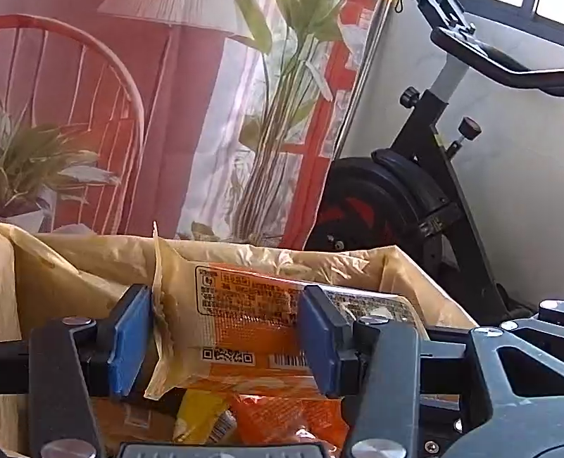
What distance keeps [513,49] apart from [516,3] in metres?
0.206

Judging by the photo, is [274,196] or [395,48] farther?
[395,48]

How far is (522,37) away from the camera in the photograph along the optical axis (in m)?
1.280

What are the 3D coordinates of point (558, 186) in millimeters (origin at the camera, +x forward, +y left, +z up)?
(1239, -727, 92)

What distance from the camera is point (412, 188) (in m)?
1.245

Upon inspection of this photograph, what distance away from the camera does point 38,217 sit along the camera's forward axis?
2.071ft

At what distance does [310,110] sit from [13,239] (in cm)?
74.6

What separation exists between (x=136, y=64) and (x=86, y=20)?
100 mm

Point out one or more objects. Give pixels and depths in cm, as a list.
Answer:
- lined cardboard box [1,261]: 27.5 cm

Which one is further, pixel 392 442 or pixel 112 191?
pixel 112 191

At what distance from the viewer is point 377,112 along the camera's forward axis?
1.563 m

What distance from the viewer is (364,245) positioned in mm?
1353

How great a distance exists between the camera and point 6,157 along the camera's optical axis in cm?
55.6

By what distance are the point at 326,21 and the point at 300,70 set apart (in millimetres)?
102

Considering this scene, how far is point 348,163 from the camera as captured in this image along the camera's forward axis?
135.0cm

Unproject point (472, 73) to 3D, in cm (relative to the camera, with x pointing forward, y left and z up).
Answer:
(138.0, -54.9, 42.5)

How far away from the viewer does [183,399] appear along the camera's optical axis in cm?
33.4

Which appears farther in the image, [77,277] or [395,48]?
[395,48]
